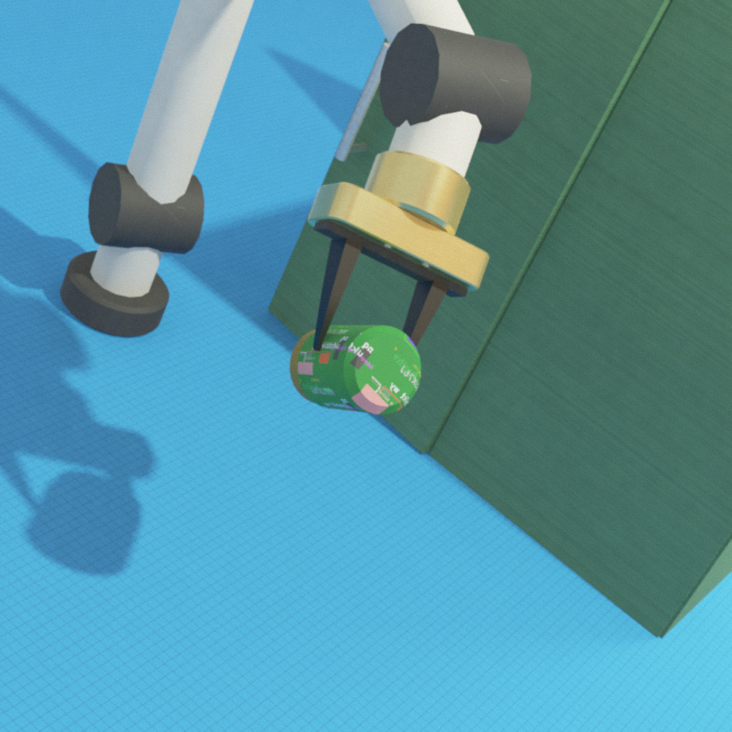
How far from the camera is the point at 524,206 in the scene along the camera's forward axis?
4.335 ft

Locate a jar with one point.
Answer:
(357,369)

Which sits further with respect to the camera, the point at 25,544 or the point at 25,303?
the point at 25,303

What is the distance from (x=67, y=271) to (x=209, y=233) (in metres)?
0.262

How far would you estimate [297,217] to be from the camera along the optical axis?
175.5 centimetres

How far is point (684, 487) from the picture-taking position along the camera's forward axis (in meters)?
1.307

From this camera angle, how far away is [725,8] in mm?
1183

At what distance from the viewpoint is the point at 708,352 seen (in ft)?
4.143

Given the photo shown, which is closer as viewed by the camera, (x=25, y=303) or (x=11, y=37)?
(x=25, y=303)

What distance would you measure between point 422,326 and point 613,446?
0.328m

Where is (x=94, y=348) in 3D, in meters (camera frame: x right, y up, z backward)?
(-0.253, 0.017, -1.380)

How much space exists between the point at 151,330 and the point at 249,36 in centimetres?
85.5

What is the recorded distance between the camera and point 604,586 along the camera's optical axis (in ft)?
4.521

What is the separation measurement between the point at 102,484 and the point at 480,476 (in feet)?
1.262

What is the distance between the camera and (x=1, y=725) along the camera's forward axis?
991mm

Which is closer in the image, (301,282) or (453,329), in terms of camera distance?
(453,329)

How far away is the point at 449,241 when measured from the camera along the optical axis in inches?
42.19

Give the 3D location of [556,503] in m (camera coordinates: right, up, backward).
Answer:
(0.178, -0.128, -1.385)
